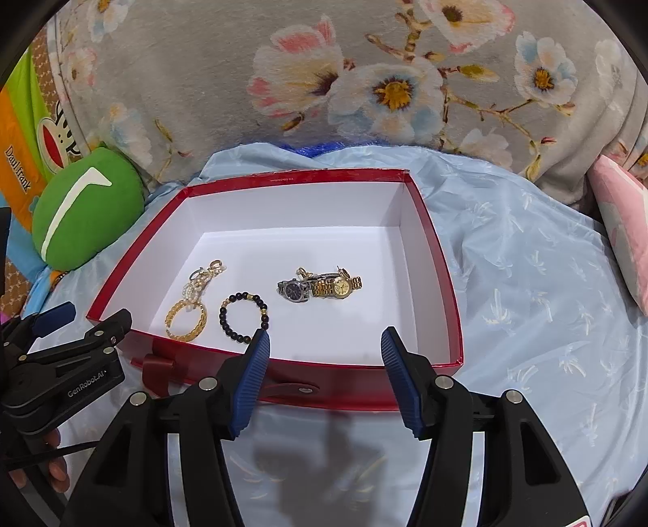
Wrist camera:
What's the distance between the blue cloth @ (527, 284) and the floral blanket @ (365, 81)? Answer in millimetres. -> 402 mm
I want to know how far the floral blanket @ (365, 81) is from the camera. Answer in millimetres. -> 334 mm
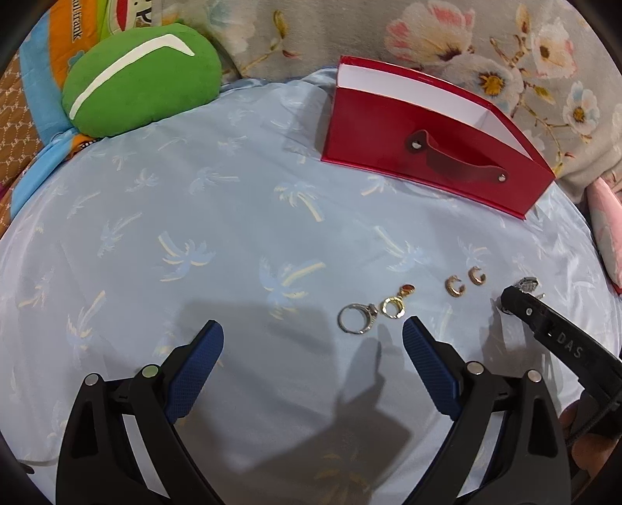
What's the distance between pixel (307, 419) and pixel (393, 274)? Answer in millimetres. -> 113 mm
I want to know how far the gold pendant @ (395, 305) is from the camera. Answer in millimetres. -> 148 mm
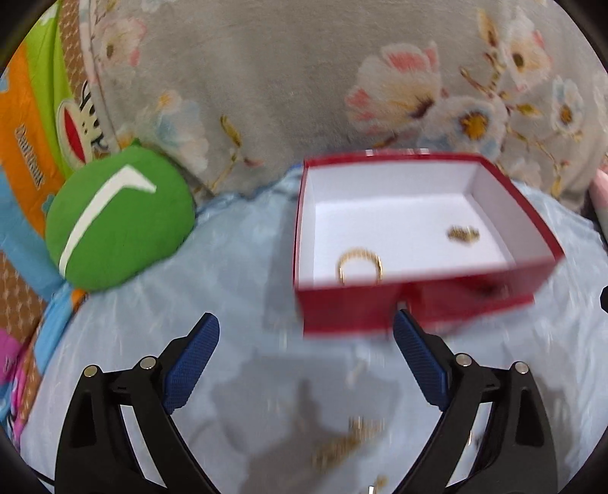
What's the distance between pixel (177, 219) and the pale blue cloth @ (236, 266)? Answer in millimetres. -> 186 mm
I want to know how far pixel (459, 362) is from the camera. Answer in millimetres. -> 64 mm
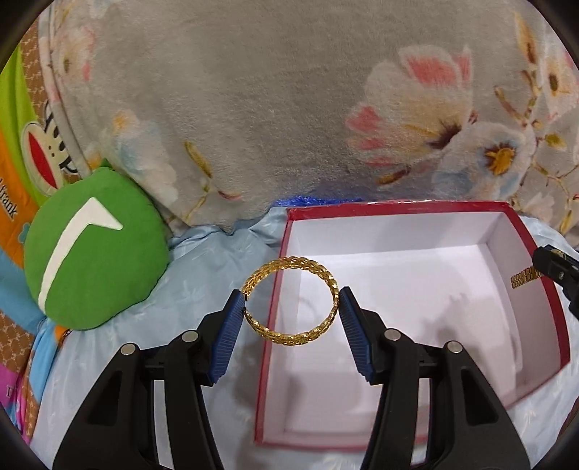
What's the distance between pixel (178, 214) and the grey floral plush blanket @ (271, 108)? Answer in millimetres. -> 267 mm
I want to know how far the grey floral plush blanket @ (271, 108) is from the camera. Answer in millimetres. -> 242 mm
